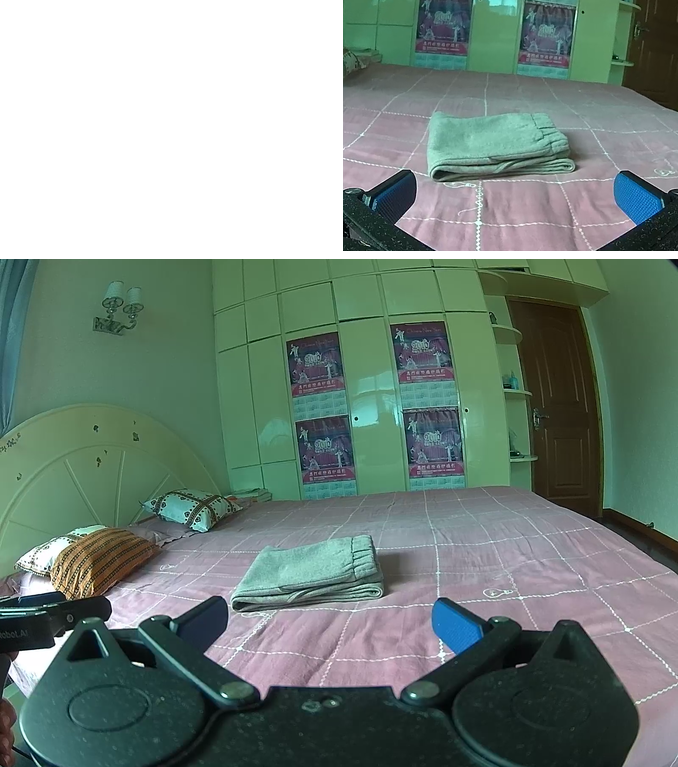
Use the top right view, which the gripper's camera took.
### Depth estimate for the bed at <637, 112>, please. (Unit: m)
1.234 meters.

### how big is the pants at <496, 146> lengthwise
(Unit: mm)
318 millimeters.

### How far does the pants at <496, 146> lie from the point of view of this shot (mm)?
640 millimeters.

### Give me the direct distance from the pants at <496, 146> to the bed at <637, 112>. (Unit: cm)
82.0 centimeters.

